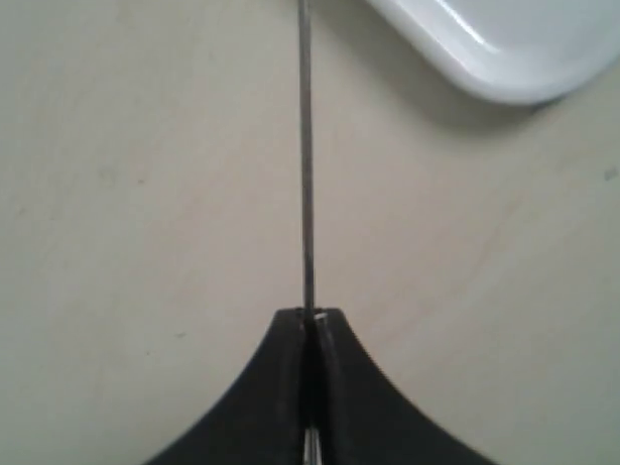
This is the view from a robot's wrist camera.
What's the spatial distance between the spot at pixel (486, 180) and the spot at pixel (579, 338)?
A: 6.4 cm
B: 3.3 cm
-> A
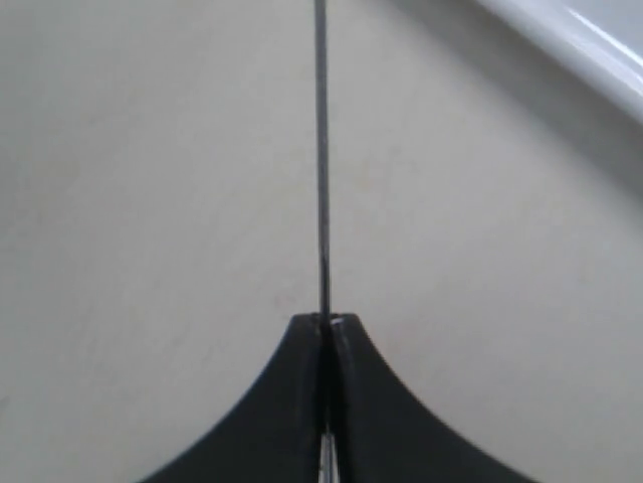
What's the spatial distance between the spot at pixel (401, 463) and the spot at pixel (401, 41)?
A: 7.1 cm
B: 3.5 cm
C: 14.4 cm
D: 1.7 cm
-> C
